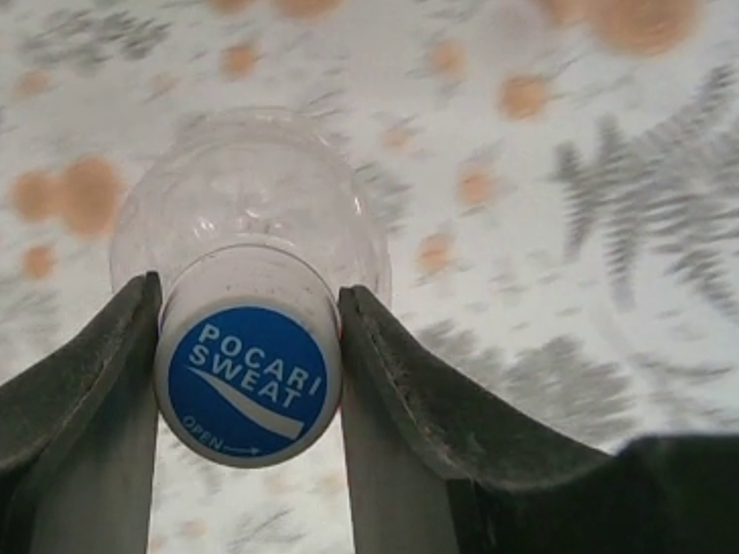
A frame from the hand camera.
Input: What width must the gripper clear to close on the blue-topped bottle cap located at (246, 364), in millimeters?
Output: About 27 millimetres
